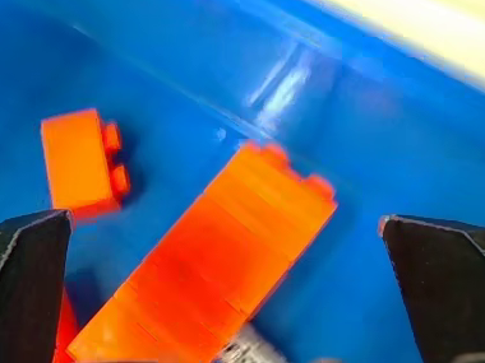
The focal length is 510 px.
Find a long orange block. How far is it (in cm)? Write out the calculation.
Position in the image: (89, 187)
Edge pixels: (74, 112), (95, 214)
Size in the image = sqrt((95 - 74)^2 + (214 - 112)^2) = 104 px
Real size: about 3.3 cm
Depth = focal length * real size / size in the image = 510 * 3.3 / 104 = 16.2 cm
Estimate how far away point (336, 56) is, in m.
0.120
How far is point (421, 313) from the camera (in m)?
0.087
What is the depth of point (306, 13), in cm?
11.7
